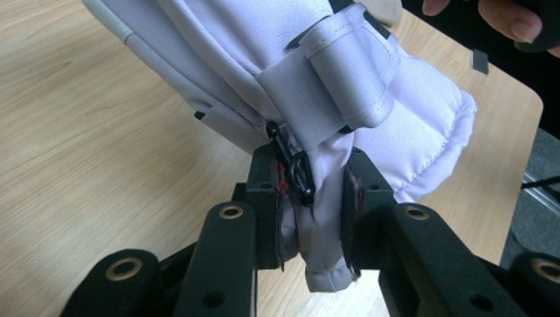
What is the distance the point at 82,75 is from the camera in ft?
0.847

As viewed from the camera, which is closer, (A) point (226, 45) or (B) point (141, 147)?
(A) point (226, 45)

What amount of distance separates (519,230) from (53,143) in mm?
1348

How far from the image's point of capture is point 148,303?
55 millimetres

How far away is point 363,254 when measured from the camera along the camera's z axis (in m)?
0.082

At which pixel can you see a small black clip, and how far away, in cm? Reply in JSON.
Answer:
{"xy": [295, 169], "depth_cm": 9.0}

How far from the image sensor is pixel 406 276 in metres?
0.066

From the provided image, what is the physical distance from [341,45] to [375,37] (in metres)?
0.031

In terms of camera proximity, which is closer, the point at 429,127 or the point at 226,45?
the point at 226,45

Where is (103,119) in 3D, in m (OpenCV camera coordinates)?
(-0.150, -0.033, 0.241)

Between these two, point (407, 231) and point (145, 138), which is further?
point (145, 138)

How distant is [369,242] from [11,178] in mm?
251

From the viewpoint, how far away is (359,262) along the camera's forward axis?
0.083 metres

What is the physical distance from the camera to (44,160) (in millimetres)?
215

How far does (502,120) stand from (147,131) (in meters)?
0.393

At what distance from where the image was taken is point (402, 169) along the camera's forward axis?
0.356 ft

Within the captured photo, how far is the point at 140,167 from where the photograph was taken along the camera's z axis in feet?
0.746

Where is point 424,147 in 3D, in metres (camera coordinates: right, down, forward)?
(0.056, -0.005, 0.111)
